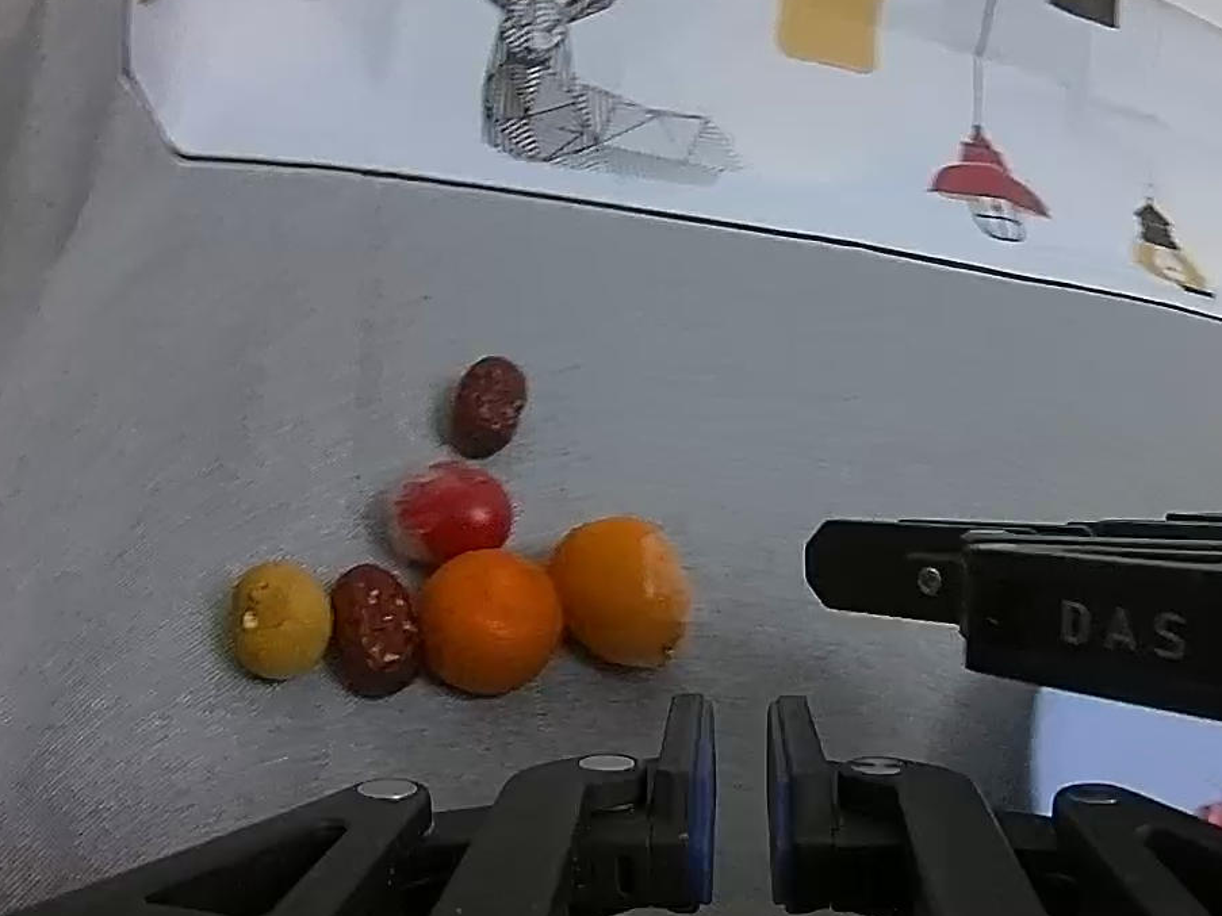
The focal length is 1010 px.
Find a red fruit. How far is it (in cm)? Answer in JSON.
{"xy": [440, 513], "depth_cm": 25.4}
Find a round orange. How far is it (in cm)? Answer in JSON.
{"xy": [493, 623], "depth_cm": 23.6}
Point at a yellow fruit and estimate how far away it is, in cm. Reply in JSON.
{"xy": [283, 610], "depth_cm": 21.7}
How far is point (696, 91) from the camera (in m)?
0.486
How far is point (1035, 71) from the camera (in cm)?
55.9
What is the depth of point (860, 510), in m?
0.347
